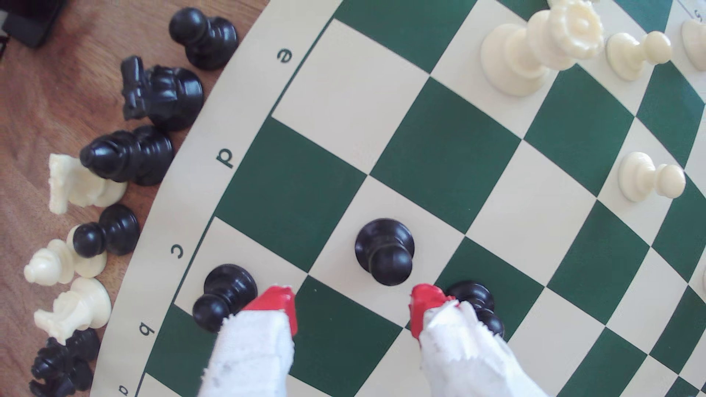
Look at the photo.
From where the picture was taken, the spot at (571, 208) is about 14.5 centimetres away.
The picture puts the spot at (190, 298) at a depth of 14.5 centimetres.
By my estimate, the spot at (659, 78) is 13.9 centimetres from the camera.
